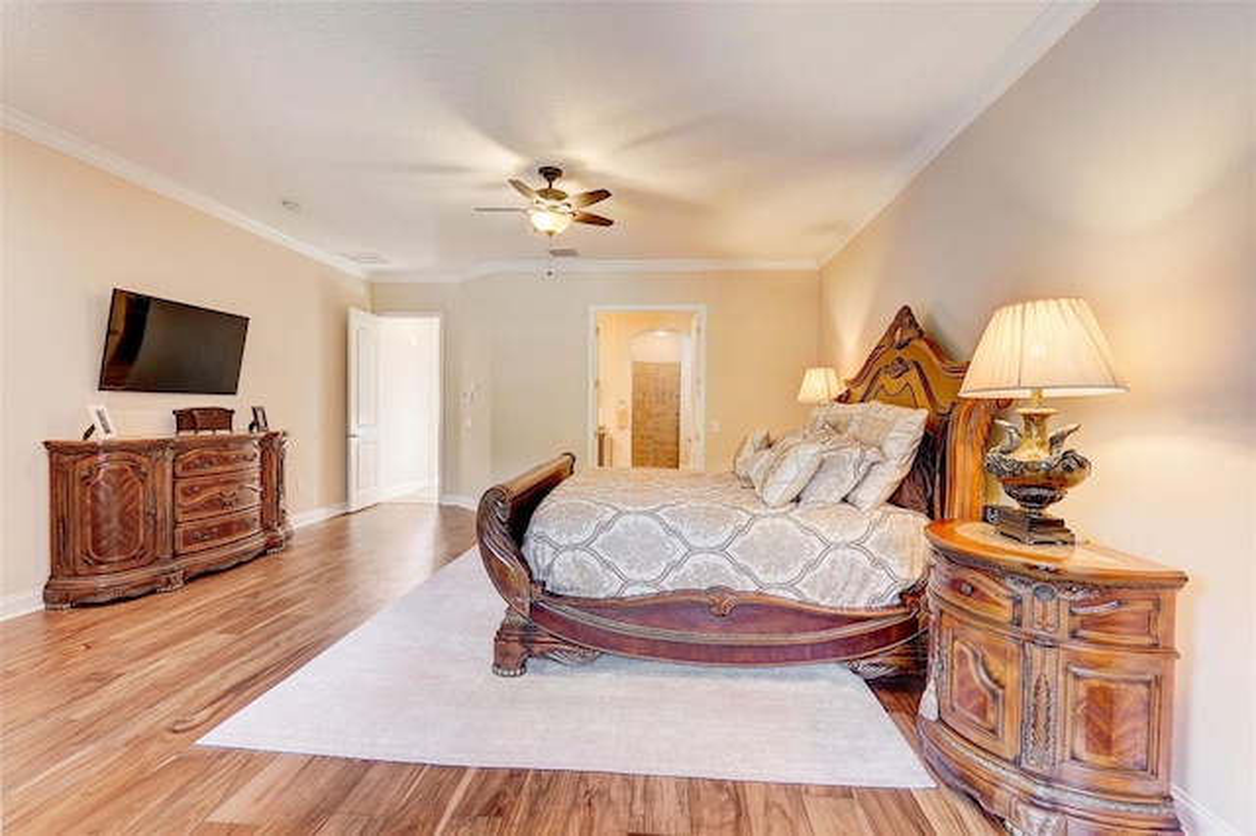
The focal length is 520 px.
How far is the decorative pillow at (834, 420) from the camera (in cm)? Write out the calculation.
Endpoints: (812, 412), (861, 413)
Actual size ≈ 32.0 cm
Size in pixels = √((861 − 812)² + (413 − 412)²) = 49 px
Depth = focal length × actual size / size in pixels = 520 × 32.0 / 49 = 339.6 cm
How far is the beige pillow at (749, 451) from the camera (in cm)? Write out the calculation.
Endpoints: (766, 429), (735, 475)
Actual size ≈ 39.8 cm
Size in pixels = √((766 − 735)² + (475 − 429)²) = 55 px
Depth = focal length × actual size / size in pixels = 520 × 39.8 / 55 = 376.3 cm
